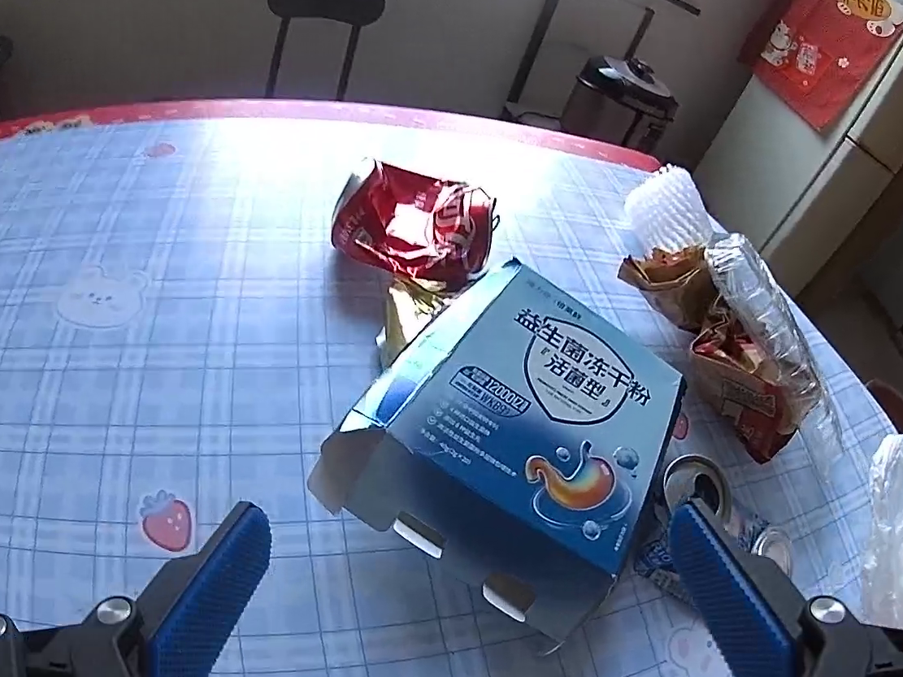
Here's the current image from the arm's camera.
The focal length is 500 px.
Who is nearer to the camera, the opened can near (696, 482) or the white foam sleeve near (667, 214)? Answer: The opened can.
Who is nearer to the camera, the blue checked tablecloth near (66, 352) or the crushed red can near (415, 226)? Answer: The blue checked tablecloth.
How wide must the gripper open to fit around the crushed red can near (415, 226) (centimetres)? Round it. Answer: Around 10cm.
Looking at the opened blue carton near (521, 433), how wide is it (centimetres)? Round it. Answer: Around 13cm.
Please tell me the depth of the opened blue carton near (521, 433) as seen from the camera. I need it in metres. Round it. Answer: Around 0.21m.
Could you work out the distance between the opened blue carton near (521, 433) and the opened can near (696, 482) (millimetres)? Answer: Around 109mm.
